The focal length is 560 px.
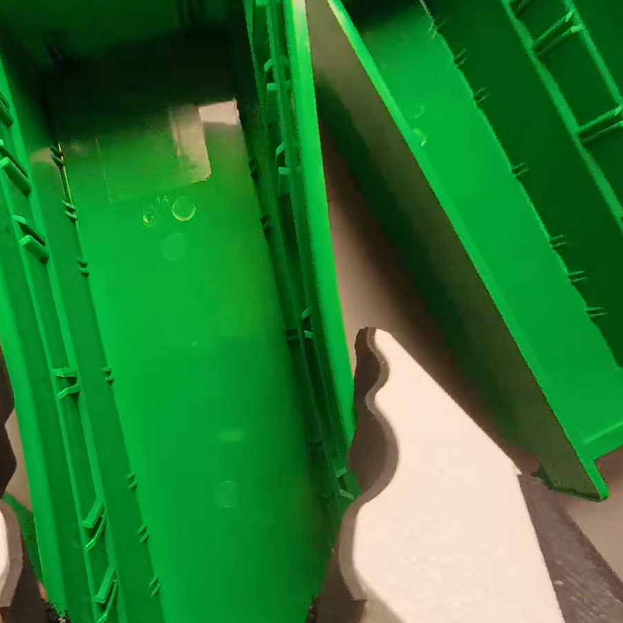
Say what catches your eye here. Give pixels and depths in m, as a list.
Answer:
- held green bin (159, 227): 0.222 m

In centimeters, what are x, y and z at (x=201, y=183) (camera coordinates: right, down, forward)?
(-4.7, -5.0, 22.7)

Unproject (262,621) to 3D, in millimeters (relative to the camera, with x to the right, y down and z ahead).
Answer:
(-21, 129, 217)

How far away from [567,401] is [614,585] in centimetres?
30.4

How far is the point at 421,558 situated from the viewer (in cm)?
7.6

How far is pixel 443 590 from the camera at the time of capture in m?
0.072

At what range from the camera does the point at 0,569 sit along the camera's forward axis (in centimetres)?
6.1

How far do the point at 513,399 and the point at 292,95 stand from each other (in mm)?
208

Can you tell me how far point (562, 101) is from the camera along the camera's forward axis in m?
0.323

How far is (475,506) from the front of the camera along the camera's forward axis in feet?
0.284

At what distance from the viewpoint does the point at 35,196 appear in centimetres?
17.2

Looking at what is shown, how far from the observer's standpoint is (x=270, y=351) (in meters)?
0.223

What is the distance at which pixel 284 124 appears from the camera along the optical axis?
0.528ft
